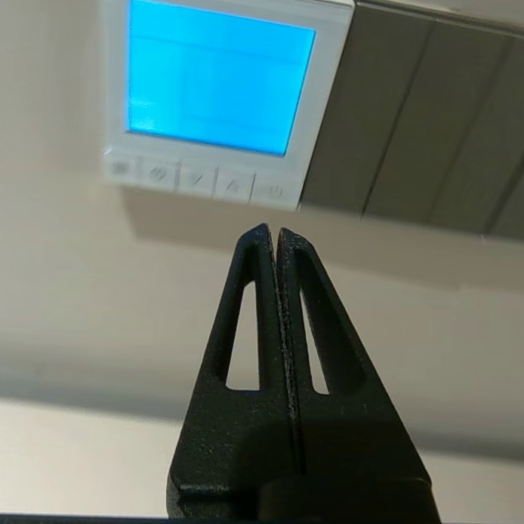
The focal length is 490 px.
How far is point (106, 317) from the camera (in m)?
0.30
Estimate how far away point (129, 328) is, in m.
0.30
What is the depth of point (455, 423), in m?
0.35
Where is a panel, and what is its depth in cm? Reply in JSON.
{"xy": [221, 85], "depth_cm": 18.6}
